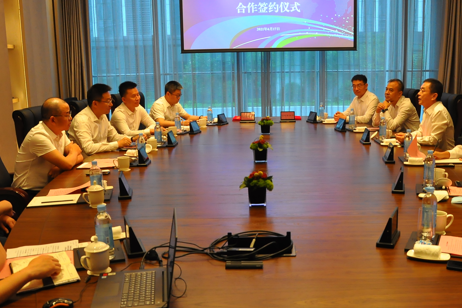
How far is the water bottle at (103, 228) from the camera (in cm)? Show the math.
Endpoints: (103, 203), (109, 259)
True size ≈ 21.5 cm
Size in the image = sqrt((109 - 103)^2 + (259 - 203)^2) = 56 px
Focal length ≈ 520 px
Distance from the camera = focal length * true size / size in the image = 520 * 21.5 / 56 = 199.6 cm
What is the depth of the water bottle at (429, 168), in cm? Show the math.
Endpoints: (430, 149), (428, 186)
True size ≈ 21.5 cm
Size in the image = sqrt((430 - 428)^2 + (186 - 149)^2) = 37 px
Distance from the camera = focal length * true size / size in the image = 520 * 21.5 / 37 = 302.2 cm
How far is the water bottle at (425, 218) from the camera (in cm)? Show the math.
Endpoints: (430, 185), (425, 244)
True size ≈ 24.4 cm
Size in the image = sqrt((430 - 425)^2 + (244 - 185)^2) = 59 px
Distance from the camera = focal length * true size / size in the image = 520 * 24.4 / 59 = 215.1 cm
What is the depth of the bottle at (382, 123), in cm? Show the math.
Endpoints: (384, 112), (382, 139)
True size ≈ 25.6 cm
Size in the image = sqrt((384 - 382)^2 + (139 - 112)^2) = 27 px
Distance from the camera = focal length * true size / size in the image = 520 * 25.6 / 27 = 493.0 cm
